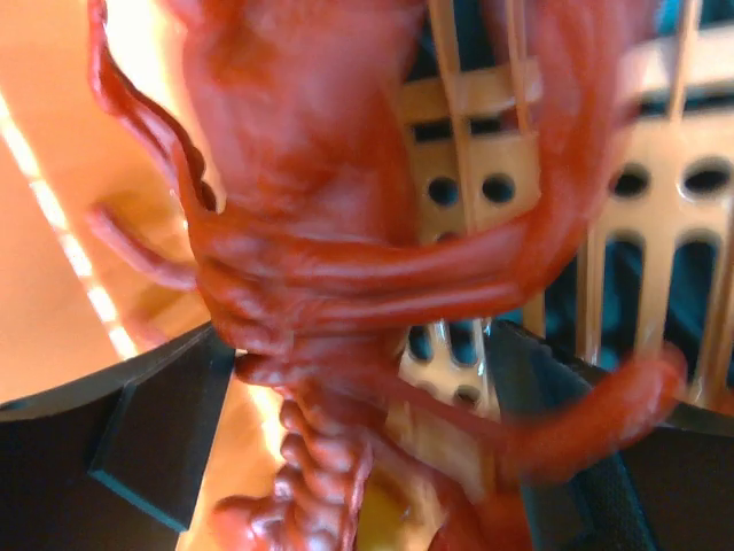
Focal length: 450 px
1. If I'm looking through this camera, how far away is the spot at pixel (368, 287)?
9.7 cm
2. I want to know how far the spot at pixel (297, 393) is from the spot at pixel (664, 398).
8.0 cm
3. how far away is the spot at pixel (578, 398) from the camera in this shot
8.9 cm
